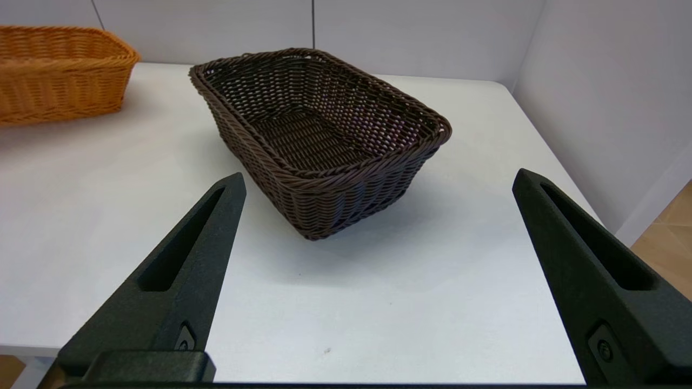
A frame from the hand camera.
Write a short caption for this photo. Woven baskets on a white table
What's the front-to-back distance from the point at <461, 262> to the dark basket near <318, 135>, relative to the camera? Tell me briefly. Roughly 15.5 cm.
Distance, the point at <485, 330> to the dark basket near <318, 135>? Tell me briefly. approx 32.2 cm
Out of the point at <184, 251> and the point at <290, 24>, which is closer in? Tell me briefly. The point at <184, 251> is in front.
How much distance separates the camera from the point at <485, 330>? Tell me briefly. The point at <485, 330> sits about 27.8 cm away.
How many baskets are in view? Two baskets
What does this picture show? A gripper's two black fingers reach over a white table that holds an empty dark brown woven basket, with a lighter orange-brown basket partly in view at the left.
